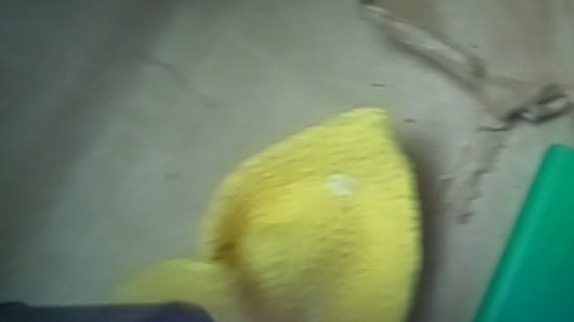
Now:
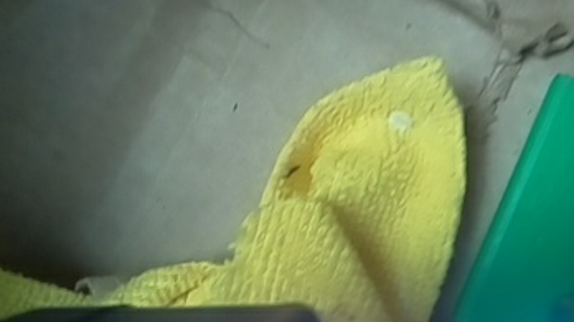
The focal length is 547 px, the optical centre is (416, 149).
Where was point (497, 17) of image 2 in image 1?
[480, 76]
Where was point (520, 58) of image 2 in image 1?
[507, 124]
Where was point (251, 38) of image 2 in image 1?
[196, 96]
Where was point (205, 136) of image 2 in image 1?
[135, 209]
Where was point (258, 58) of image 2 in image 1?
[202, 119]
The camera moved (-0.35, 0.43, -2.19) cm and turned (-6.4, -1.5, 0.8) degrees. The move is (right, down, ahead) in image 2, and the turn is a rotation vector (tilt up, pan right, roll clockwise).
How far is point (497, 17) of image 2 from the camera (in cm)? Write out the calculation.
Same point in image 1: (480, 76)
Lens distortion: small
Corrected for the turn = (480, 76) rotated by (6.4, 1.5, -0.8) degrees = (495, 11)
Disparity in y = 11 - 17 = -6 px, too small to triangulate
Depth ~ 13.3 cm
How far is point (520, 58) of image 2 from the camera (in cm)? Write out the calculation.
Same point in image 1: (507, 124)
Lens distortion: small
Corrected for the turn = (507, 124) rotated by (6.4, 1.5, -0.8) degrees = (522, 61)
Disparity in y = 61 - 58 = 3 px, too small to triangulate
Depth ~ 13.6 cm
